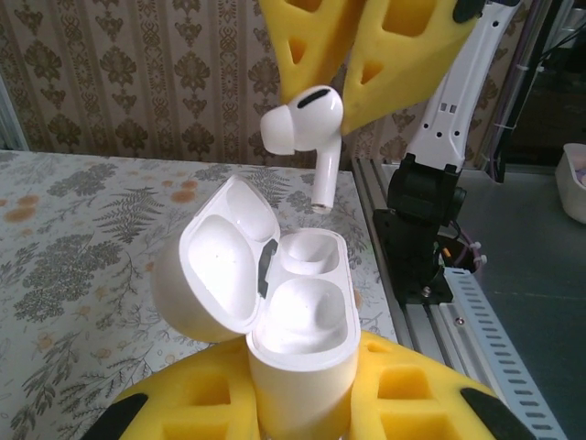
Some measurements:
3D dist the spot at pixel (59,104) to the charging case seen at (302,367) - 0.86 m.
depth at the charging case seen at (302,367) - 0.06 m.
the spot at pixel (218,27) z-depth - 0.63 m.
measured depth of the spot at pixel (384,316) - 0.42 m.
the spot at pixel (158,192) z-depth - 0.61 m.
